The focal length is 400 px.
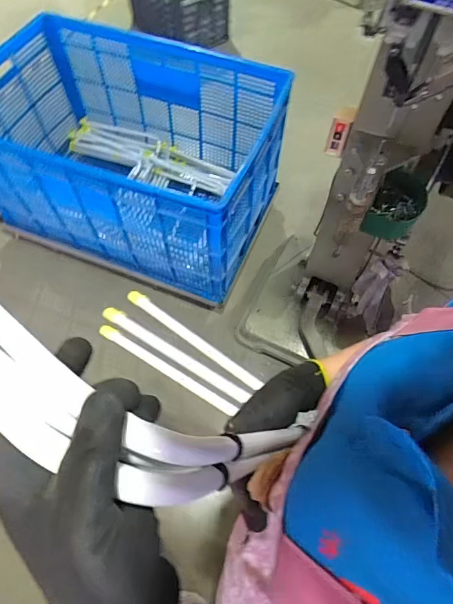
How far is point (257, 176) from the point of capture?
1450 mm

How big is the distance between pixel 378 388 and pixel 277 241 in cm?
164.1

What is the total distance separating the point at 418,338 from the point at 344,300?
1.206 meters

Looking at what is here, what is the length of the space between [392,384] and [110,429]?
0.611 ft

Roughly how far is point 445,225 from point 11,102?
6.594ft

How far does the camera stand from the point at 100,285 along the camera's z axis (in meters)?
1.790

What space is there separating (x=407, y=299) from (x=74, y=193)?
143.9 cm

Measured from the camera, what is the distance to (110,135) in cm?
205.9

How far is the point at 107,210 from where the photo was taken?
136.1cm

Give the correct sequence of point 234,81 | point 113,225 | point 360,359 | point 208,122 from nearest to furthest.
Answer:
point 360,359 < point 113,225 < point 234,81 < point 208,122

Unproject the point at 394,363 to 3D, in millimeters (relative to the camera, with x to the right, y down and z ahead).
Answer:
(118, 43, 277)

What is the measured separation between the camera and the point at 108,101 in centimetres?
198.3

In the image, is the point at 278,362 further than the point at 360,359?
Yes

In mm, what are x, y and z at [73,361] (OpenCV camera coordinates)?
(-85, 33, 219)

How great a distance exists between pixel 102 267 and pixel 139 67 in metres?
0.869

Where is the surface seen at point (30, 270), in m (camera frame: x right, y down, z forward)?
(-0.856, -0.137, 1.729)

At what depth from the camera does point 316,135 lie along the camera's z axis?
6.569ft

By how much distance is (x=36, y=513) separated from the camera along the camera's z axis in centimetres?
17.8

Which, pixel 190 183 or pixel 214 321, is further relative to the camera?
pixel 190 183

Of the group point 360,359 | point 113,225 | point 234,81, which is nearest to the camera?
point 360,359

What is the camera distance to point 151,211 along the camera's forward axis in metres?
1.268

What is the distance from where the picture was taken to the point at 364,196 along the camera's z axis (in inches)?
27.56
